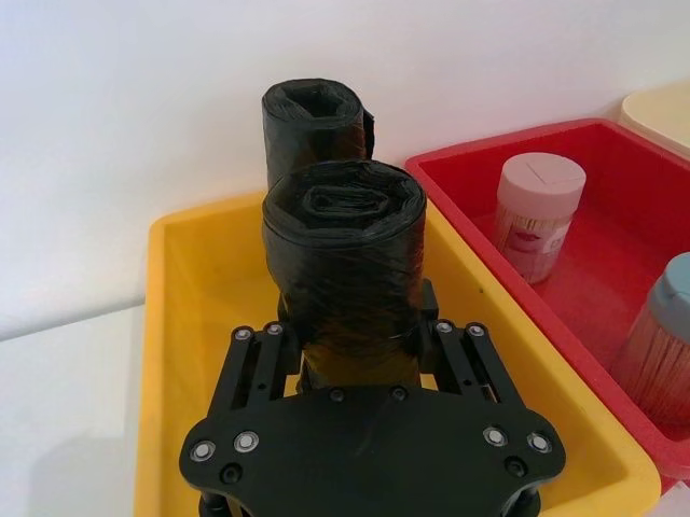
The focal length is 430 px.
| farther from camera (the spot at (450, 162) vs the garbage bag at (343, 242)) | The spot at (450, 162). |
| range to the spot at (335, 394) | 5 in. |
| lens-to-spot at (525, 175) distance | 11 in. |
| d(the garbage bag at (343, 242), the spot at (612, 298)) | 10 in. |
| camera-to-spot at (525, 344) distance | 8 in. |
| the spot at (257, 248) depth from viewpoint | 13 in. |
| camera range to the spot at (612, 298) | 12 in. |
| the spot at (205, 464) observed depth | 4 in. |
